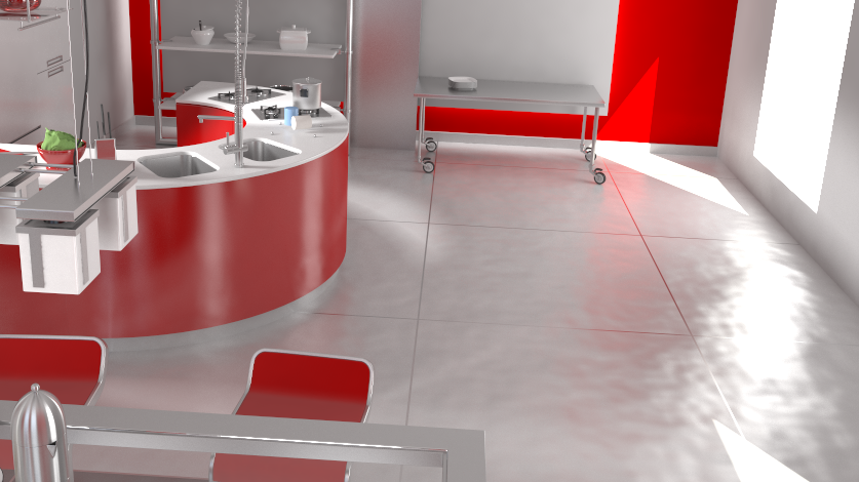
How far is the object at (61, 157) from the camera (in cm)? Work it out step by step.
Opposite edges: (37, 150), (86, 147)
Physical size ~ 24.2 cm
Size in the image = sqrt((86 - 37)**2 + (150 - 147)**2) = 49 px
Focal length ~ 910 px
Distance from the camera = focal length * physical size / size in the image = 910 * 24.2 / 49 = 449.4 cm
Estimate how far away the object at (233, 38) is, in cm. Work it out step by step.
Opposite edges: (224, 37), (255, 36)
Physical size ~ 26.6 cm
Size in the image = sqrt((255 - 224)**2 + (37 - 36)**2) = 31 px
Distance from the camera = focal length * physical size / size in the image = 910 * 26.6 / 31 = 780.8 cm
